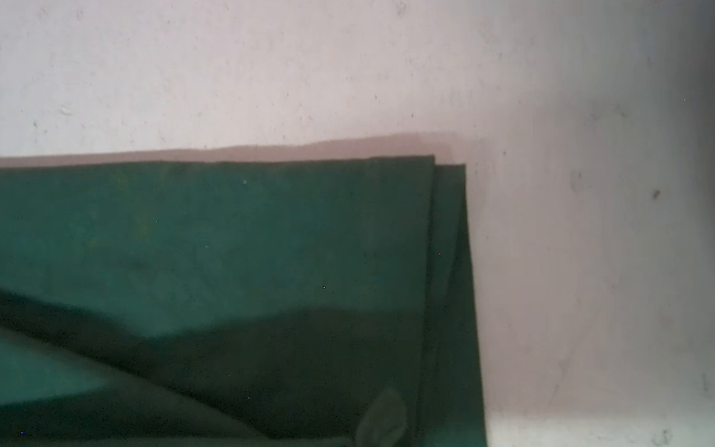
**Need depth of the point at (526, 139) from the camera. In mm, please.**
Roughly 140 millimetres.

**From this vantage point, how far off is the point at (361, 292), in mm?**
Looks like 133 millimetres.

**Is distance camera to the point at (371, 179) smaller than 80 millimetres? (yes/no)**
no

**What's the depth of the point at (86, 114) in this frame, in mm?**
162 millimetres, roughly.

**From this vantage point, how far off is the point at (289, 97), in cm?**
15.2 centimetres, roughly.

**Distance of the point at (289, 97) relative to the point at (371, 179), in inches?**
1.8 inches

